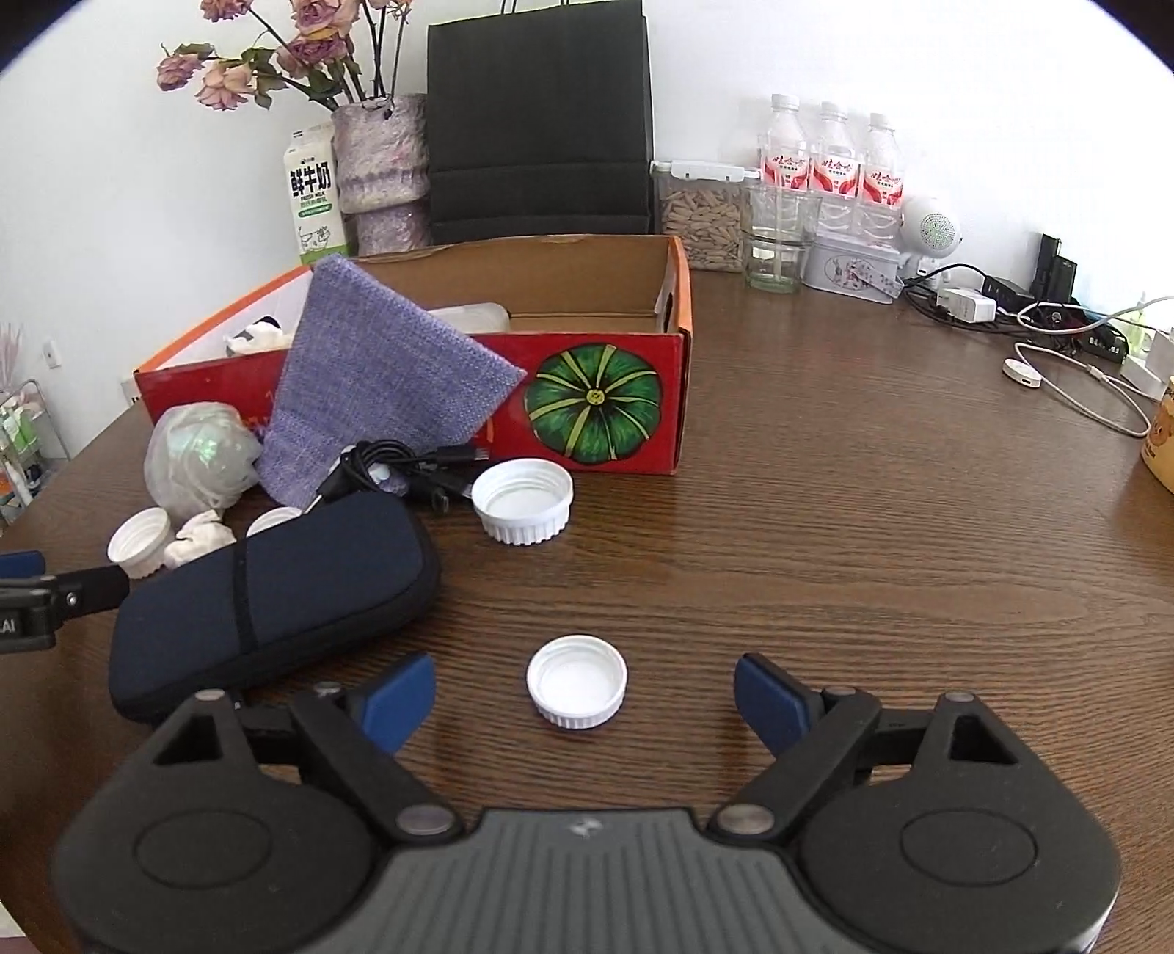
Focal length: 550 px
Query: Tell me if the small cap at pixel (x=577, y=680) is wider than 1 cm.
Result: yes
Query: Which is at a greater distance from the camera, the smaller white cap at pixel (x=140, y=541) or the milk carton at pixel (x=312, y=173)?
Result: the milk carton
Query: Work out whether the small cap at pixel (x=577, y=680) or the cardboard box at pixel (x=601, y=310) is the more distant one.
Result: the cardboard box
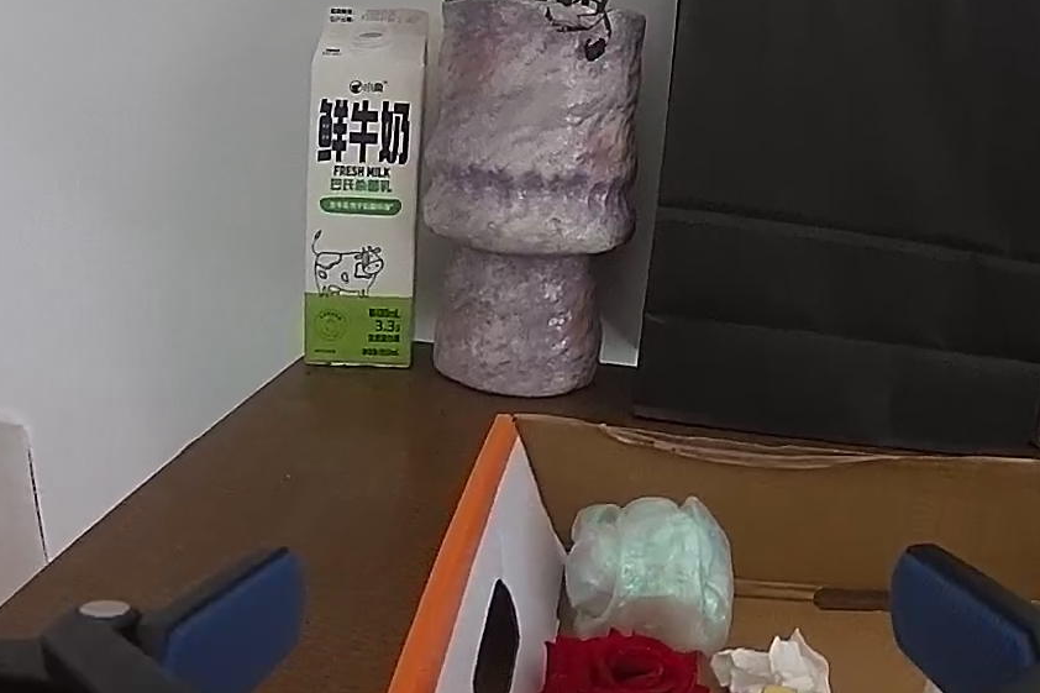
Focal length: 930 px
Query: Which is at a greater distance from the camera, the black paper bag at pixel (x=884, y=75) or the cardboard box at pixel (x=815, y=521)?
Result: the black paper bag
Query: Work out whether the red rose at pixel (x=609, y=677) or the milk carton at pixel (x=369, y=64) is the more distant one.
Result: the milk carton
